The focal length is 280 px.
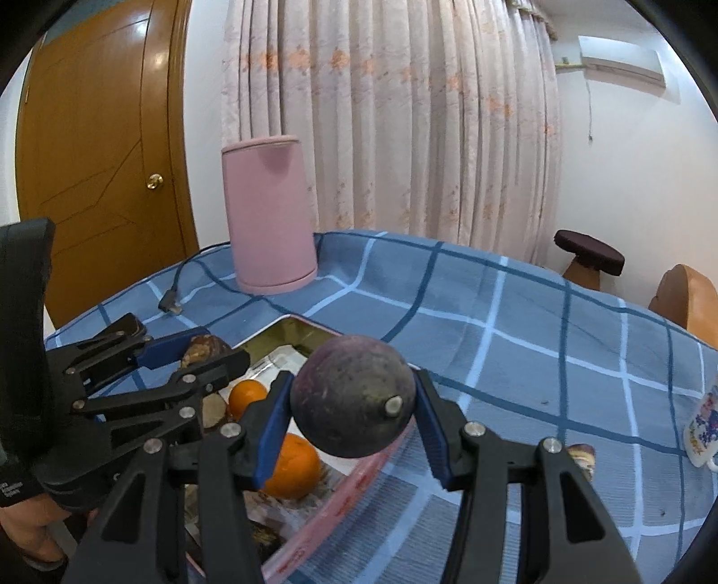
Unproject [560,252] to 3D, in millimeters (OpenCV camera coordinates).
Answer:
(1853, -490, 1877)

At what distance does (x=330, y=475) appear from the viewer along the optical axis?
0.552 feet

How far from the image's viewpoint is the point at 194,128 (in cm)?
74.3

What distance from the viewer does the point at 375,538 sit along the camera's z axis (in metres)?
0.126

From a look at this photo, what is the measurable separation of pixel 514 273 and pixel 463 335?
130 mm

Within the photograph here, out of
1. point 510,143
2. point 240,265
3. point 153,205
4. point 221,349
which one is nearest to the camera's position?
point 221,349

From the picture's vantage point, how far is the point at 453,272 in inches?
14.43

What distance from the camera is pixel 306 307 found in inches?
14.10

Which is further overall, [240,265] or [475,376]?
[240,265]

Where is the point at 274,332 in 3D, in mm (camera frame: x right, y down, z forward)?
(-74, 24, 258)

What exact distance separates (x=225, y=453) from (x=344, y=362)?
0.165 ft

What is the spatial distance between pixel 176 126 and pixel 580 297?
1243mm

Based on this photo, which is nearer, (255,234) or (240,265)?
(255,234)

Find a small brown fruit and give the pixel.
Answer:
[582, 458]

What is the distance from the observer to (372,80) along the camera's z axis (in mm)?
847

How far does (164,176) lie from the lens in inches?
30.22

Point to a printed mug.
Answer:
[702,427]

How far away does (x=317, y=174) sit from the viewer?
38.92 inches

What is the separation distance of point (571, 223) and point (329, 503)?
264.8cm

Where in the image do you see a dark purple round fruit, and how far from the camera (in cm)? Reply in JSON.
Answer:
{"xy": [352, 395], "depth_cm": 8.8}
